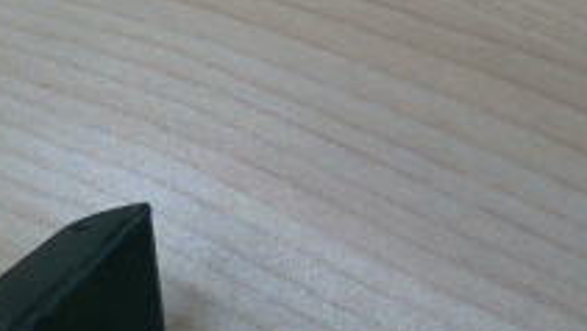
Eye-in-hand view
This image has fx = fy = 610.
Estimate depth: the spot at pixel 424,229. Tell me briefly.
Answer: 4.1 in from the camera.
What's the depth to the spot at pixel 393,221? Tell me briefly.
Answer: Around 4.2 in.
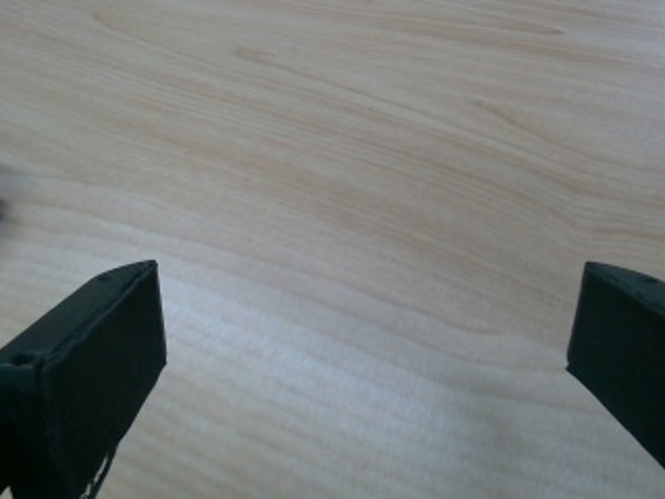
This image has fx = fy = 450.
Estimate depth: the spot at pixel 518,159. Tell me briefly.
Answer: 6.9 in from the camera.
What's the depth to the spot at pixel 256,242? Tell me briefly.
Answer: Around 6.4 in.
